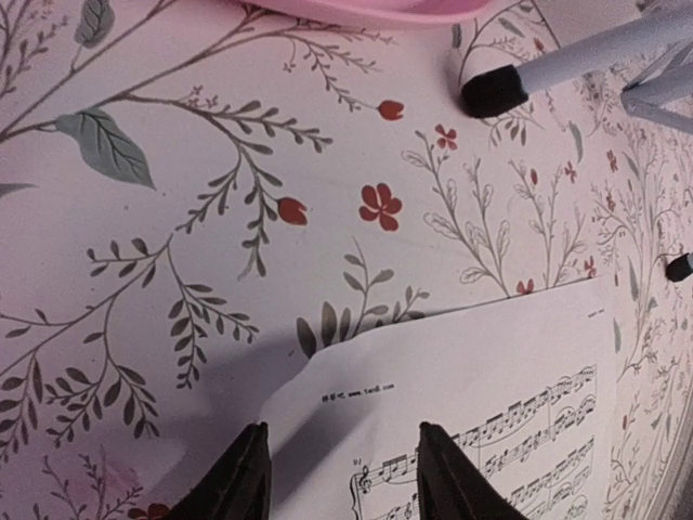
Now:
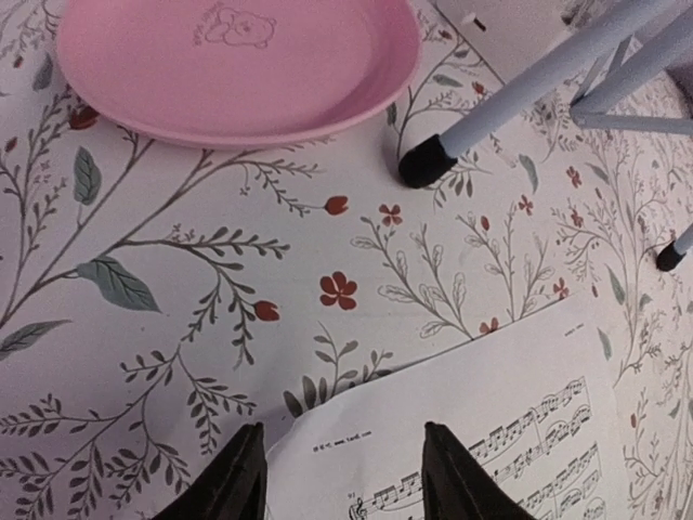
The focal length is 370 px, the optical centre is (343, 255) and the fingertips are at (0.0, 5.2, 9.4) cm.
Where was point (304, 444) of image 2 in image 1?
[312, 392]
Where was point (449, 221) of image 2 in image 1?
[502, 163]
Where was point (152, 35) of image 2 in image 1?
out of view
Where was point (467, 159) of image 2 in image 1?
[524, 107]
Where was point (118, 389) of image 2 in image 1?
[79, 284]
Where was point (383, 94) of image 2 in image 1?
[461, 9]
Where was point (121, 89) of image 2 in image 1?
out of view
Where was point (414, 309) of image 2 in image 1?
[457, 248]
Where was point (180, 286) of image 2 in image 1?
[186, 160]
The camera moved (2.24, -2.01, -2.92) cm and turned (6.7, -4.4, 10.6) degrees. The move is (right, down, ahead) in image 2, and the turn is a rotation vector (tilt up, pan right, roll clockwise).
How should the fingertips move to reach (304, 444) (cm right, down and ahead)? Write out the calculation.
Same point in image 1: (312, 392)
Lens distortion: large, but it has little effect on this depth
Without the rotation = (312, 392) rotated by (-6.7, 4.4, -10.6) degrees = (371, 444)
Shift in x = 371 − 304 = 67 px
Pixels from centre = 371 − 343 = 28 px
Depth = (focal length × move right − pixels from centre × move ahead) / shift = (370 × 2.24 − 28 × (-2.92)) / 67 = (828.8 − (-81.76)) / 67 = 910.56 / 67 = 13.6 cm
Right of the camera ≈ -1.6 cm
Down from the camera ≈ 7.7 cm
From the fingertips = (right, down, depth) − fingertips = (-1.6, 7.7, 13.6) − (0.0, 5.2, 9.4) = (-1.6, 2.5, 4.2) cm
Would the fingertips close on that exact spot? no
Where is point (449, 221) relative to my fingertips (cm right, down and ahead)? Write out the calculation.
Same point in image 1: (502, 163)
Lens distortion: too large to triangulate
Depth by eye ≈ 18.0 cm
Right of the camera ≈ 5.4 cm
Down from the camera ≈ -1.7 cm
From the fingertips = (right, down, depth) − fingertips = (5.4, -1.7, 18.0) − (0.0, 5.2, 9.4) = (5.4, -6.9, 8.6) cm
Would the fingertips close on that exact spot? no
